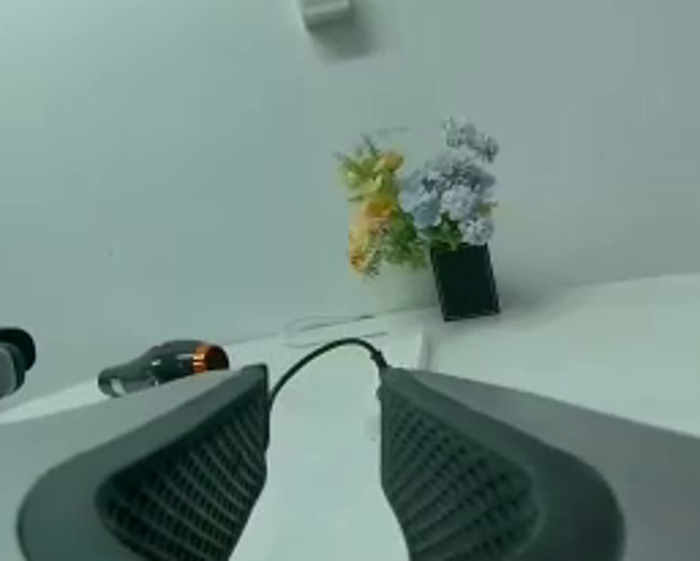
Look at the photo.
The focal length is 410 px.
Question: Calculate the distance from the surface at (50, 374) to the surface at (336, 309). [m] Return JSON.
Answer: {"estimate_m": 0.691}

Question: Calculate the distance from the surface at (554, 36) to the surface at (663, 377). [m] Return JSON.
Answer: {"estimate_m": 0.637}

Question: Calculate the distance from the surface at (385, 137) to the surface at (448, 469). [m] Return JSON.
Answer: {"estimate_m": 0.690}

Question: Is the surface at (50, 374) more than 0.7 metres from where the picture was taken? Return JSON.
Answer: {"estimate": true}

